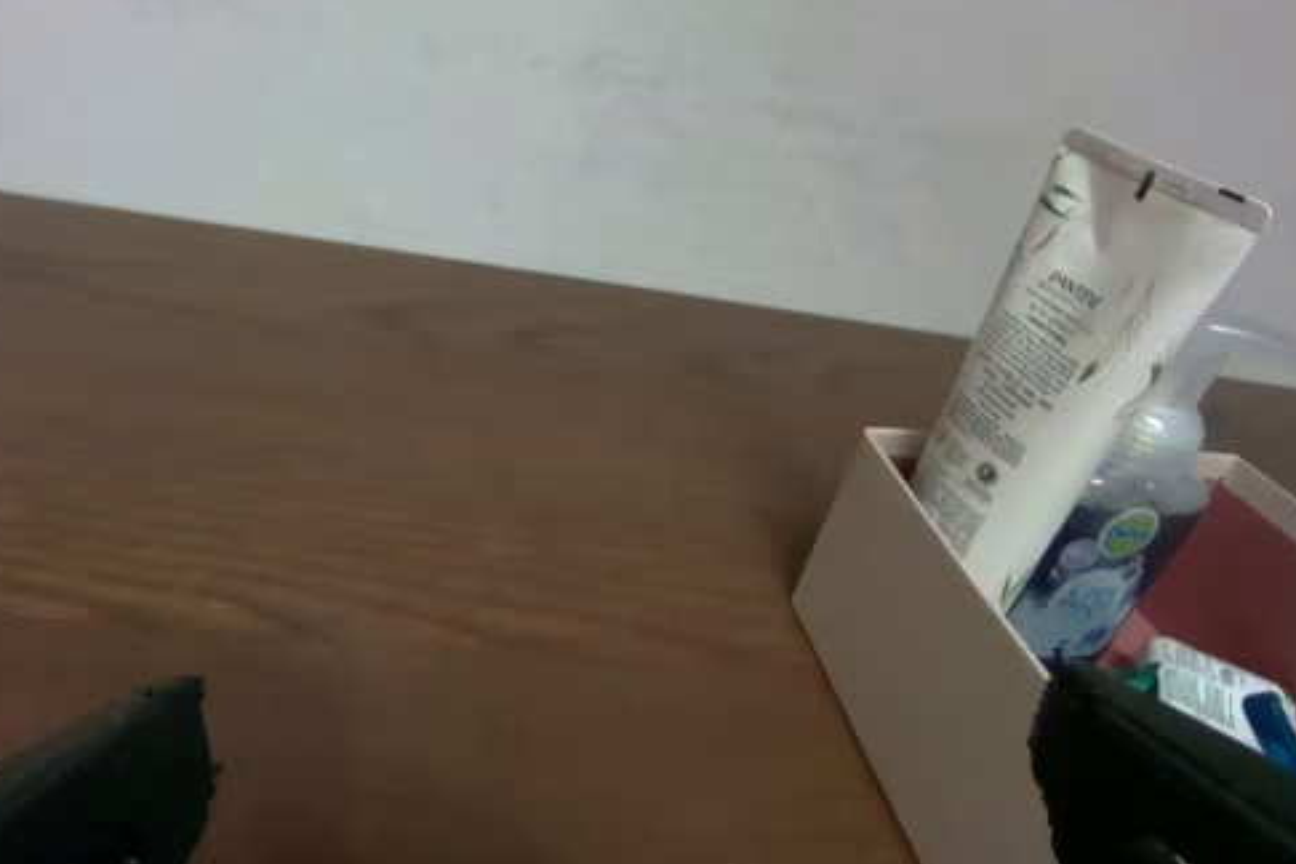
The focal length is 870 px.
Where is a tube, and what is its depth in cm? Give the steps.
Location: (1142, 233)
Edges: (936, 520), (1173, 169)
Size in pixels = sqrt((1173 - 936)^2 + (520 - 169)^2) = 424 px
True size ≈ 12.7 cm
Depth = focal length * true size / size in pixels = 870 * 12.7 / 424 = 26.1 cm
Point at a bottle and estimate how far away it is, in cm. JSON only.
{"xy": [1129, 524], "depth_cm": 31.4}
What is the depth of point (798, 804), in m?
0.291
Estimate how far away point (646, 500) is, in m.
0.417
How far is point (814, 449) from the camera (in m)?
0.489
